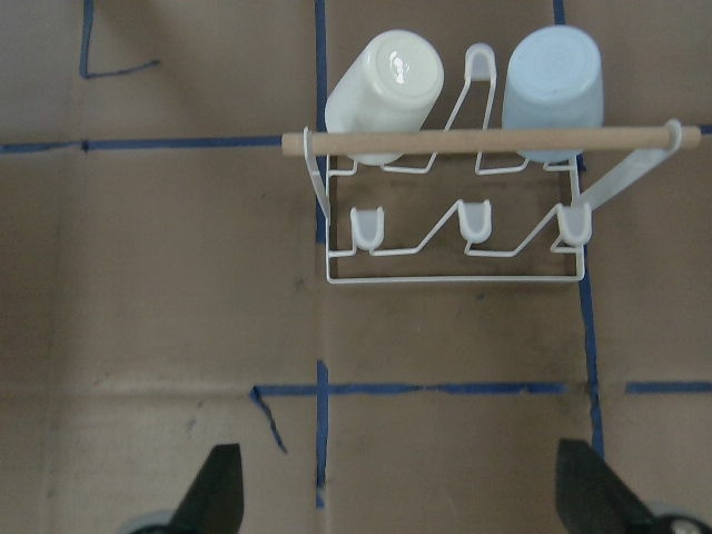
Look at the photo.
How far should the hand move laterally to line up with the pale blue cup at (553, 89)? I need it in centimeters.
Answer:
Right 11.8 cm
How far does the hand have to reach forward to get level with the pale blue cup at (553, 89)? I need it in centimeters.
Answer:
20.5 cm
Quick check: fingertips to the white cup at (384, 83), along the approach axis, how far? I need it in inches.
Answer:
7.6 in
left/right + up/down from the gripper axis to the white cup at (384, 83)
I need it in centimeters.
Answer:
Right 0.4 cm, up 15.6 cm
